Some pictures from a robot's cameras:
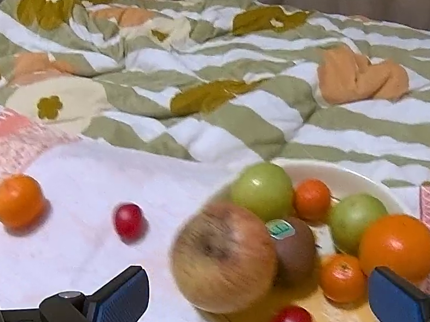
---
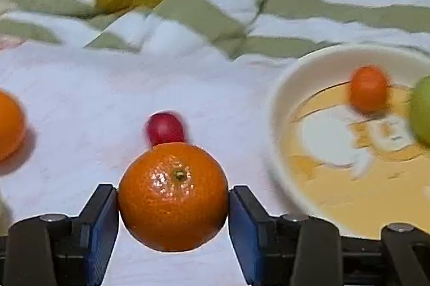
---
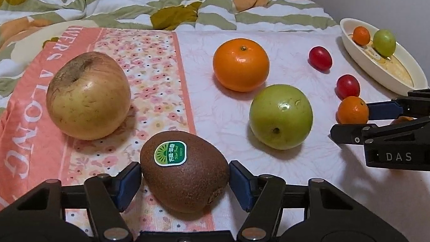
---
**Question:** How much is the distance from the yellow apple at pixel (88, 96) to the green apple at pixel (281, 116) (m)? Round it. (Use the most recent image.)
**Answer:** ~0.14 m

